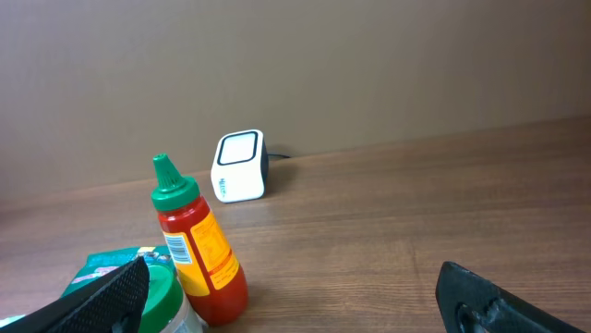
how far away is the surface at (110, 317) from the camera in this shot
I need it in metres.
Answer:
Maybe 0.08m.
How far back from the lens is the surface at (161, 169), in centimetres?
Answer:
That's 24cm.
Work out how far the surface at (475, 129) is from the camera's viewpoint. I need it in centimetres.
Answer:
Estimated at 57cm.
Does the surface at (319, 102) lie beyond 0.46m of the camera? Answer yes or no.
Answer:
Yes
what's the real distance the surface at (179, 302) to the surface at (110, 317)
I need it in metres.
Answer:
Best guess: 0.19m.
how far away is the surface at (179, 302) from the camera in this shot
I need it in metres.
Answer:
0.25m from the camera.
